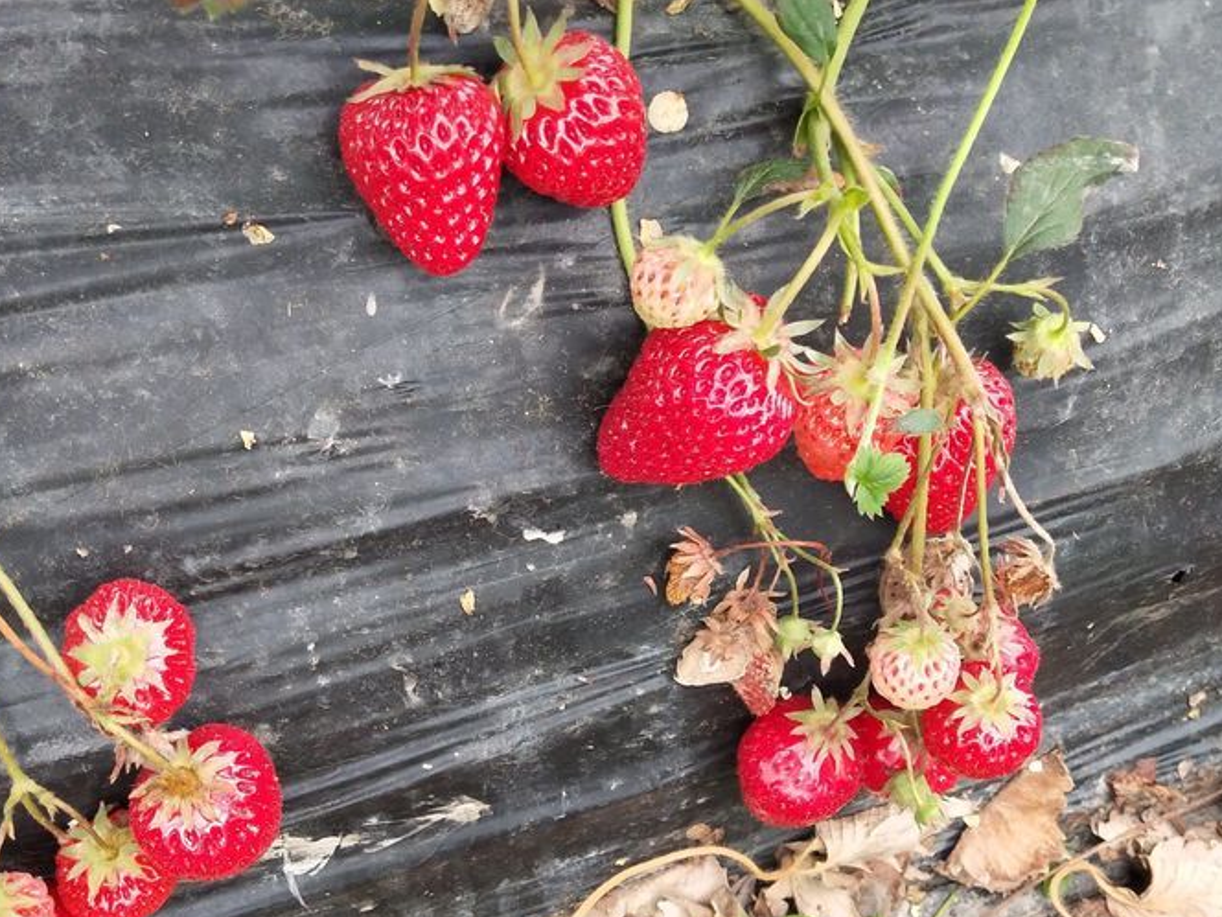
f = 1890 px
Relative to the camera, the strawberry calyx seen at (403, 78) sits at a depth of 33.0 centimeters.
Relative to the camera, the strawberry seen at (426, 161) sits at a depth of 32.9 centimeters.
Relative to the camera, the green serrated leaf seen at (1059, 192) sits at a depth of 36.9 centimeters.
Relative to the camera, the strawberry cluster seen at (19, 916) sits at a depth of 33.9 centimeters.
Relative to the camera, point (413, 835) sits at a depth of 41.1 centimeters.
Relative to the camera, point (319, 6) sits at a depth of 34.8 centimeters.
